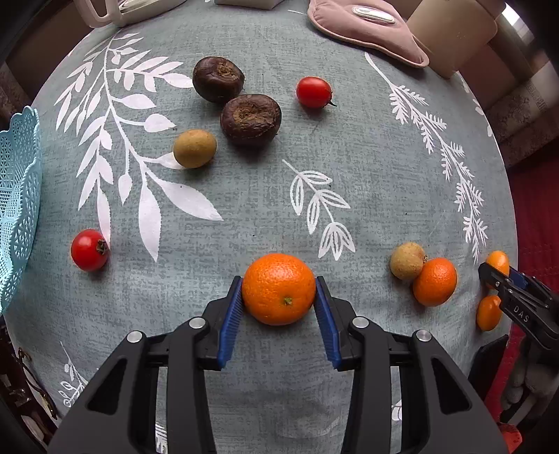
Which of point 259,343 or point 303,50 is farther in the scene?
point 303,50

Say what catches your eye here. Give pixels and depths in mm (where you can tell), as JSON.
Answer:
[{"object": "blue lace-pattern basket", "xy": [17, 195]}, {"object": "tangerine", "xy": [278, 288], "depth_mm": 98}, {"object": "cherry tomato", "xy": [313, 92], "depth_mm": 136}, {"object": "worktop", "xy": [245, 216], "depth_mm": 135}]

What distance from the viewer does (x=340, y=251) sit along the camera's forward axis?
0.460ft

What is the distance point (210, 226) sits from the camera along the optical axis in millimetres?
131

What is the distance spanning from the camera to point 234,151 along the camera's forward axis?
140mm

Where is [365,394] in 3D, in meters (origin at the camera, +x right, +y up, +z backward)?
(0.024, -0.045, -0.042)

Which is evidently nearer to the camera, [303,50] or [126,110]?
[126,110]

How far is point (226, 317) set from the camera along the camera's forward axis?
8.1 cm

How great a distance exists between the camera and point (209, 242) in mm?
130

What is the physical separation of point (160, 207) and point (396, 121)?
0.21 metres

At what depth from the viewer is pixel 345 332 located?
7.2cm

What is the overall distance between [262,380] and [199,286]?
7.6 cm

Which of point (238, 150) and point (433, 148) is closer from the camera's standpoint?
point (238, 150)

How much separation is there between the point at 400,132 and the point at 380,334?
0.18 metres

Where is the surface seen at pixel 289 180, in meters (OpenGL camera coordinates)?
(0.008, 0.032, -0.142)

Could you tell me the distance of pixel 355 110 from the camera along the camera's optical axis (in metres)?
0.16

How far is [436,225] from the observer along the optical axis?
155mm
